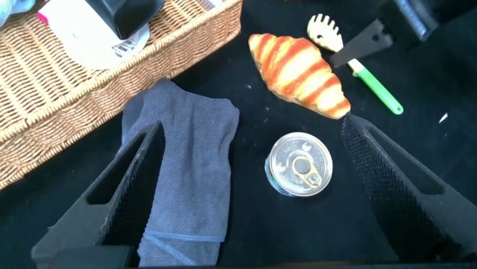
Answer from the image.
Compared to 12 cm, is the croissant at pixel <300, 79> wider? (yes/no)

No.

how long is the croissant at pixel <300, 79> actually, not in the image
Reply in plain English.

In the real world, the longest dimension of the croissant at pixel <300, 79> is about 12.3 cm.

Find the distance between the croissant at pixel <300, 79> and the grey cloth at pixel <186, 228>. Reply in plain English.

The real-world distance between the croissant at pixel <300, 79> and the grey cloth at pixel <186, 228> is approximately 20.6 cm.

